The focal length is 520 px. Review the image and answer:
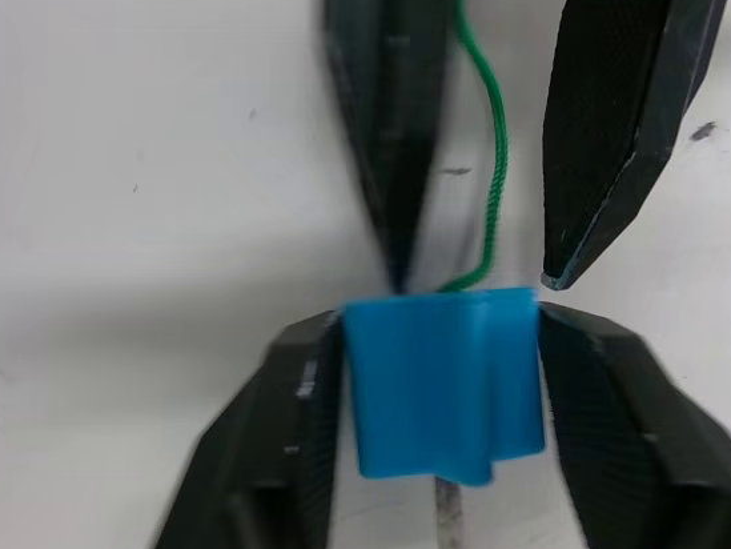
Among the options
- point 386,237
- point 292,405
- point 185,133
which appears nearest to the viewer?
point 292,405

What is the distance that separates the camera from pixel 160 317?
103 mm

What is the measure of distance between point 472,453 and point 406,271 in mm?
34

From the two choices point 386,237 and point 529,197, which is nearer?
point 386,237

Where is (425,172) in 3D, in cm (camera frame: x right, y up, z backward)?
(1.0, 1.6, -8.4)

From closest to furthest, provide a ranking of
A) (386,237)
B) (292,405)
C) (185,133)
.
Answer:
(292,405), (386,237), (185,133)

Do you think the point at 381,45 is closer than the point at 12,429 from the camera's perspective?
Yes

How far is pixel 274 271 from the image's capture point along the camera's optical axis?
106mm

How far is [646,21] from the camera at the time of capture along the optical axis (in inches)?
2.97

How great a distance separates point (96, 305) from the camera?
102mm

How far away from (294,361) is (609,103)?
6.5 centimetres

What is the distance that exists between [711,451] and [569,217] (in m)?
0.05

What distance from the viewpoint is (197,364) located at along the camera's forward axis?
4.04 inches

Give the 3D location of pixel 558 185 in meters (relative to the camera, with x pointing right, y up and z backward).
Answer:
(0.036, 0.016, -0.095)

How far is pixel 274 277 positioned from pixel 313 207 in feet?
0.05

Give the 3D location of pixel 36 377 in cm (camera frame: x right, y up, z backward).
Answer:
(-6.2, -2.0, -10.0)

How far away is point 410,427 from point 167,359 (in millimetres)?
49

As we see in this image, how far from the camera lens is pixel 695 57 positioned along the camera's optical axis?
75 millimetres

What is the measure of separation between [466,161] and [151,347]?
0.07 metres

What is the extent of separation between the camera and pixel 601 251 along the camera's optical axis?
0.308 ft

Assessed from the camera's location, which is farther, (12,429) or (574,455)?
(12,429)

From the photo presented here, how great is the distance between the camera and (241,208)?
10.7 cm

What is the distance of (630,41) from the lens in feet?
0.26
